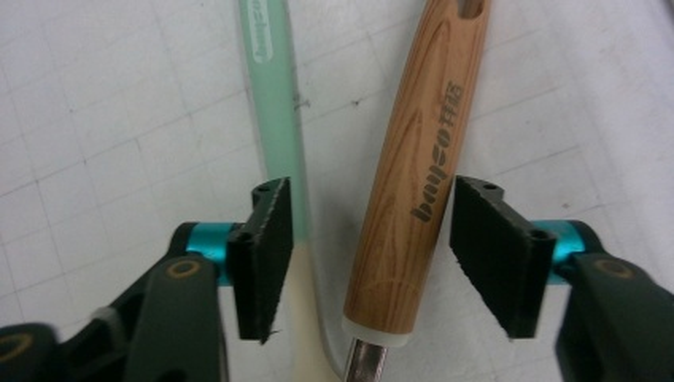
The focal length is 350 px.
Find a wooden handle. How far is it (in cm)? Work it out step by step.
Location: (431, 109)
Edges: (381, 152), (454, 171)
Size in pixels = √((454 - 381)² + (171 - 152)²) = 75 px
True size ≈ 2.0 cm
Distance from the camera = focal length · true size / size in pixels = 350 · 2.0 / 75 = 9.3 cm
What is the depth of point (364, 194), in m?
0.12
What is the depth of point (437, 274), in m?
0.11
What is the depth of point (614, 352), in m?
0.05
